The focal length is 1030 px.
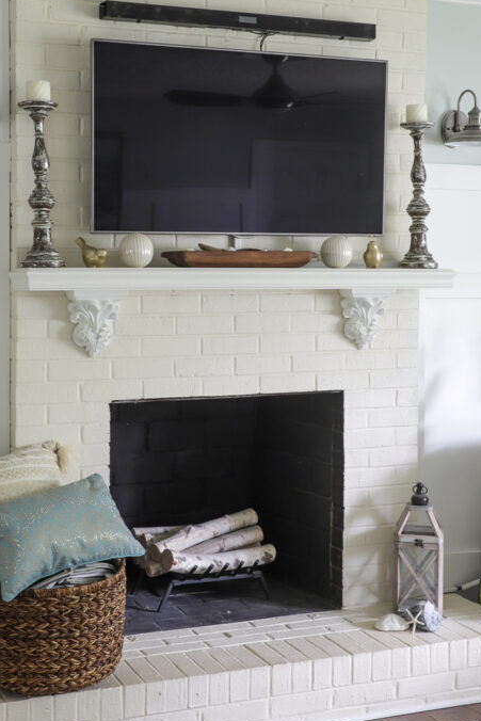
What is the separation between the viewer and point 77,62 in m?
3.25

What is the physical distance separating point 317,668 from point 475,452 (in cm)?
127

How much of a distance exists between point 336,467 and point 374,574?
0.41 m

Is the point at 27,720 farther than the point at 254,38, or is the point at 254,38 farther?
the point at 254,38

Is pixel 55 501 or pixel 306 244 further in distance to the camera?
pixel 306 244

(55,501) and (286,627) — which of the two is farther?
(286,627)

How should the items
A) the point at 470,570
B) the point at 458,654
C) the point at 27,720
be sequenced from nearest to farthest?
the point at 27,720
the point at 458,654
the point at 470,570

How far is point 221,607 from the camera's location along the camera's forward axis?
368 centimetres

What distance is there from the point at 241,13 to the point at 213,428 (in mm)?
1525

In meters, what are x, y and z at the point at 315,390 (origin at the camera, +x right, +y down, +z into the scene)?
(0.26, 0.11, 3.67)

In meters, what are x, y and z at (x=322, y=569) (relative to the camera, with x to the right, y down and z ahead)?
(0.30, 0.77, 3.80)

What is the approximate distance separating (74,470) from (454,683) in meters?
1.43

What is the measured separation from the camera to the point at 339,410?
12.2 ft

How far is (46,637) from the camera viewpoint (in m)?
2.82

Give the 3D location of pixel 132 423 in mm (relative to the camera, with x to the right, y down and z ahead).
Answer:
(-400, 236, 3823)

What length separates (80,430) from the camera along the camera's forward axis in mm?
3321

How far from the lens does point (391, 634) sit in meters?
3.45

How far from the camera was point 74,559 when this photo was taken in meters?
2.84

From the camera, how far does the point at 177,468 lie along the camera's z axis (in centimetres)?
394

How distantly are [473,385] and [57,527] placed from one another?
1921 millimetres

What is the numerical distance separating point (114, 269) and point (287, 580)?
4.98 ft

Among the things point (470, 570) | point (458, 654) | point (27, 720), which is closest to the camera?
point (27, 720)

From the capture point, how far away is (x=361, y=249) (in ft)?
12.1
